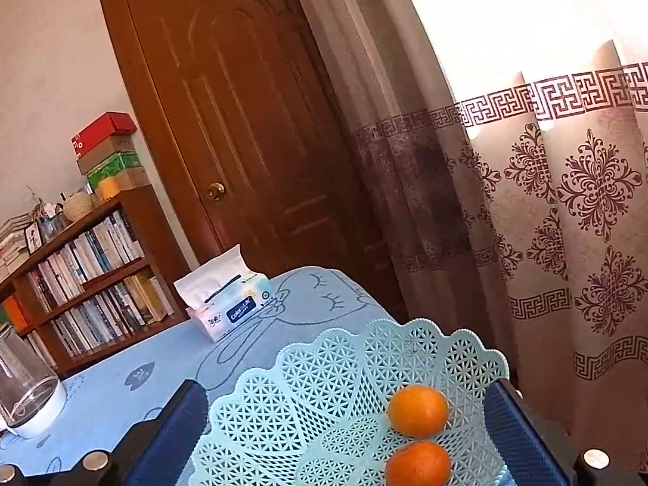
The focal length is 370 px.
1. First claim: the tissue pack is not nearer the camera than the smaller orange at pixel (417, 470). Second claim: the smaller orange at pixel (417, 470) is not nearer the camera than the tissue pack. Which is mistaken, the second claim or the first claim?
The second claim
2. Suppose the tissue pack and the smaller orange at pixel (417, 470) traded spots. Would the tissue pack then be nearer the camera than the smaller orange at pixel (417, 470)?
Yes
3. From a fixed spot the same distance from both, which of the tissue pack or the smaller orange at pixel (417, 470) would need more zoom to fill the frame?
The smaller orange
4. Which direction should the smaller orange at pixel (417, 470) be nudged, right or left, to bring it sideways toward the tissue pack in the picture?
Left
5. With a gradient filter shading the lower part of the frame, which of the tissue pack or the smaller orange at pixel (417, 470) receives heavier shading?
The smaller orange
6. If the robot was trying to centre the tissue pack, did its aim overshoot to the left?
No
